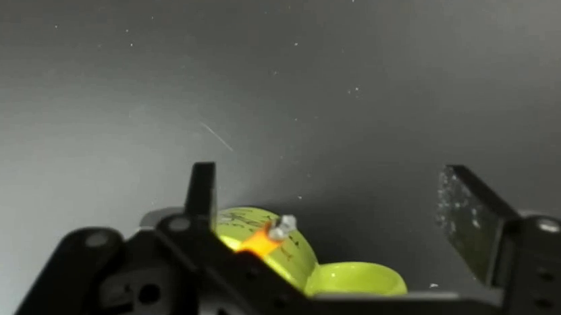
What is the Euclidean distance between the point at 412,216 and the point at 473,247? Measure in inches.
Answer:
5.0 inches
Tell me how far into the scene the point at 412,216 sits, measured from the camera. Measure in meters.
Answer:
0.273 meters
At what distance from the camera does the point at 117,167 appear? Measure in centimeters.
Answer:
28.7 centimeters
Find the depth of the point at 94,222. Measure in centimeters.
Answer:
28.9 centimeters
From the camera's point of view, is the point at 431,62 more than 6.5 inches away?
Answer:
yes
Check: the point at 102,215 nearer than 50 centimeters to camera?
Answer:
yes
